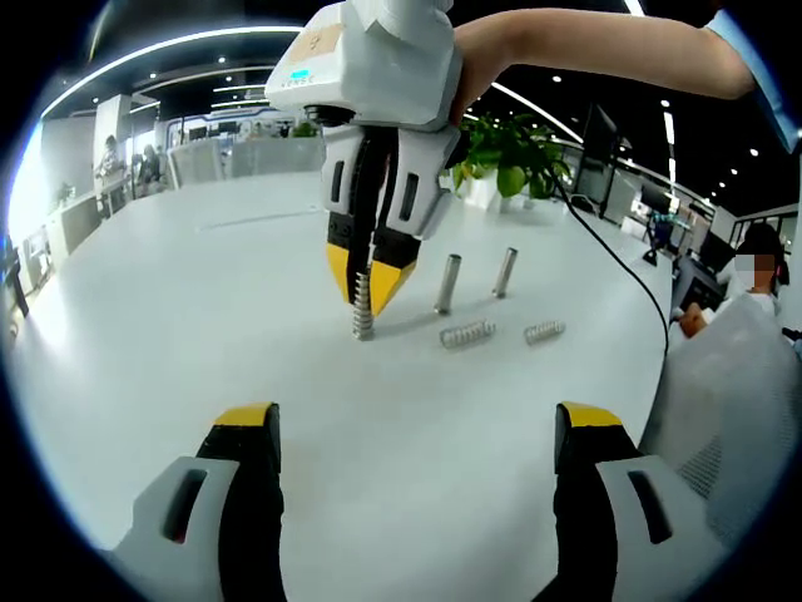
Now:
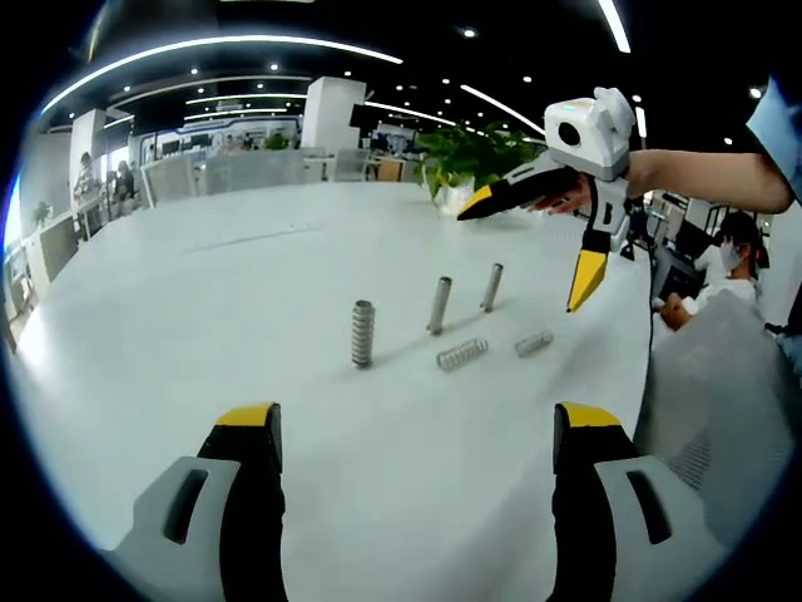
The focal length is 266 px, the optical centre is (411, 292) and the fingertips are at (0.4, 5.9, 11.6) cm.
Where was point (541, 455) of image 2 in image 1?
[541, 447]
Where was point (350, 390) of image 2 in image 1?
[352, 366]
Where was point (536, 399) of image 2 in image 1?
[541, 387]
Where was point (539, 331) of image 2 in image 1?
[550, 320]
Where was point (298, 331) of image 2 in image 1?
[307, 306]
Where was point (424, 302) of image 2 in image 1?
[434, 284]
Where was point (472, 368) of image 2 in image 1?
[477, 350]
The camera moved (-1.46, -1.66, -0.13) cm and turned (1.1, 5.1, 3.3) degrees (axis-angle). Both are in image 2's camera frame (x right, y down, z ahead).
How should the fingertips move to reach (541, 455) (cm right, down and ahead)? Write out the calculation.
Same point in image 1: (541, 447)
Lens distortion: too large to triangulate
Depth by eye ≈ 14.6 cm
Right of the camera ≈ 9.3 cm
Down from the camera ≈ 11.7 cm
Offset = (right, down, depth) - fingertips = (9.3, 11.7, 14.6) - (0.4, 5.9, 11.6) = (8.9, 5.8, 3.0) cm
Would closing now pinch that exact spot? no
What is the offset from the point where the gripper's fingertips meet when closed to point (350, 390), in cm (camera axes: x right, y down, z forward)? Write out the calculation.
Same point in image 1: (352, 366)
Lens distortion: too large to triangulate
Depth by eye ≈ 18.4 cm
Right of the camera ≈ -4.6 cm
Down from the camera ≈ 7.3 cm
Offset = (right, down, depth) - fingertips = (-4.6, 7.3, 18.4) - (0.4, 5.9, 11.6) = (-5.0, 1.4, 6.8) cm
Would closing now pinch that exact spot? no
